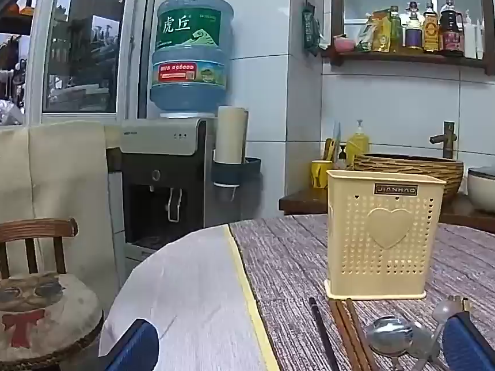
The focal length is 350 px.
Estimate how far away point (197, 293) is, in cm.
43.0
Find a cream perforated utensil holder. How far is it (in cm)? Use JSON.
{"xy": [383, 219], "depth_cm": 40.7}
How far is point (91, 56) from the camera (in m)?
0.948
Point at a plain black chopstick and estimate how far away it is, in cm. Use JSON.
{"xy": [315, 310], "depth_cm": 39.7}
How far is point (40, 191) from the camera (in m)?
0.776
